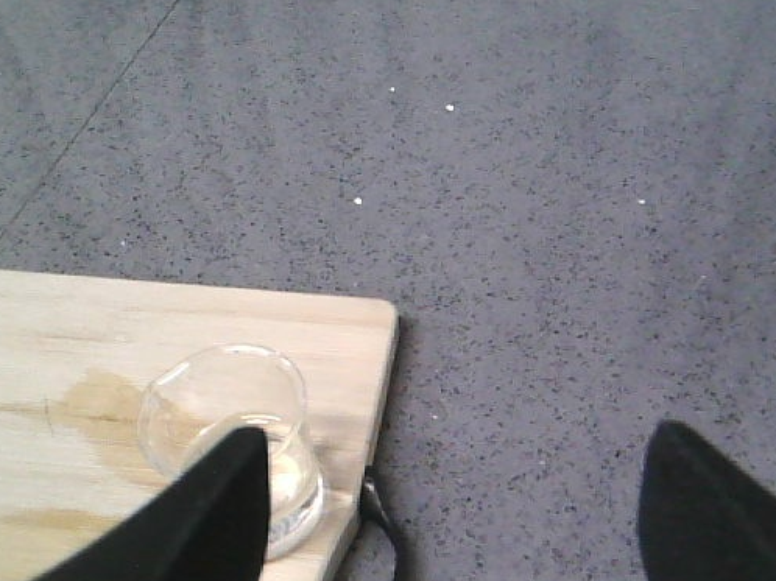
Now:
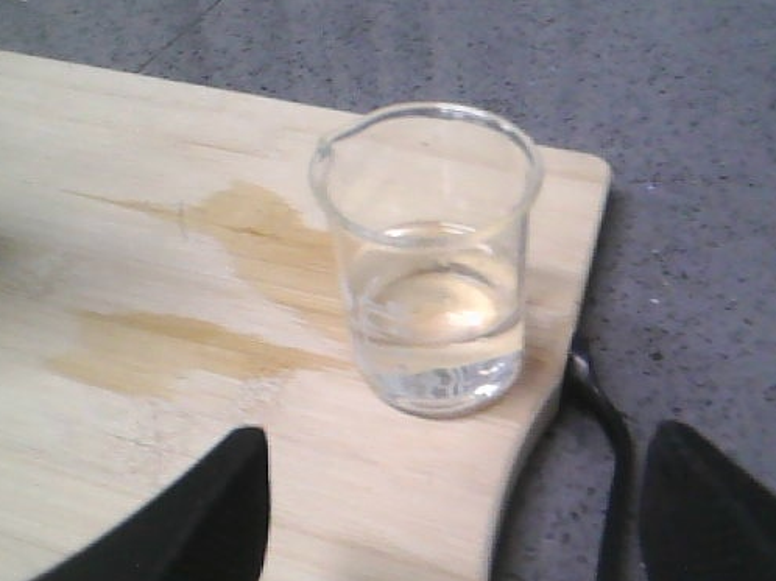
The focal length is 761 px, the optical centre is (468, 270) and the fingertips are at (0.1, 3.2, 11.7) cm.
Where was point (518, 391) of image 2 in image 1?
[322, 528]
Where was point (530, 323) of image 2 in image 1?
[332, 467]
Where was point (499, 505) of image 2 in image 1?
out of view
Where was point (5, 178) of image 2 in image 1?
out of view
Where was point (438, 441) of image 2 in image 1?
out of view
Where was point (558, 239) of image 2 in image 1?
[355, 386]
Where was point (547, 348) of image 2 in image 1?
[345, 486]
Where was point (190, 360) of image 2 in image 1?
[68, 546]
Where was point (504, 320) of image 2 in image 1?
[303, 487]
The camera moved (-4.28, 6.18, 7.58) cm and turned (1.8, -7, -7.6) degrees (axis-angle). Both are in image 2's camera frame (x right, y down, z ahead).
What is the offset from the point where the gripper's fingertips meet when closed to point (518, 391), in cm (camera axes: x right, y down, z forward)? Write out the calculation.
Match in image 1: (322, 528)
Lens distortion: small
Corrected for the turn = (322, 528) rotated by (-1.8, 7, 7.6) degrees = (381, 534)
Parallax in y = 534 − 391 = 143 px
Pixels from centre = 534 − 270 = 264 px
Depth = (focal length × move down − pixels from centre × move ahead) / parallax = (761 × 6.18 − 264 × 7.58) / 143 = (4702.98 − 2001.12) / 143 = 2701.86 / 143 = 18.9 cm
Right of the camera = (x − centre x) × depth / focal length = (518 − 468) × 18.9 / 761 = 1.2 cm
Down from the camera = (y − centre y) × depth / focal length = (391 − 270) × 18.9 / 761 = 3.0 cm
Offset = (right, down, depth) − fingertips = (1.2, 3.0, 18.9) − (0.1, 3.2, 11.7) = (1.1, -0.2, 7.2) cm
Between the fingers? no
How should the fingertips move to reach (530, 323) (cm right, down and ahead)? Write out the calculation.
Match in image 1: (332, 467)
Lens distortion: small
Corrected for the turn = (332, 467) rotated by (-1.8, 7, 7.6) degrees = (399, 476)
Parallax in y = 476 − 323 = 153 px
Pixels from centre = 476 − 270 = 206 px
Depth = (focal length × move down − pixels from centre × move ahead) / parallax = (761 × 6.18 − 206 × 7.58) / 153 = (4702.98 − 1561.48) / 153 = 3141.5 / 153 = 20.5 cm
Right of the camera = (x − centre x) × depth / focal length = (530 − 468) × 20.5 / 761 = 1.7 cm
Down from the camera = (y − centre y) × depth / focal length = (323 − 270) × 20.5 / 761 = 1.4 cm
Offset = (right, down, depth) − fingertips = (1.7, 1.4, 20.5) − (0.1, 3.2, 11.7) = (1.6, -1.8, 8.8) cm
Between the fingers? no
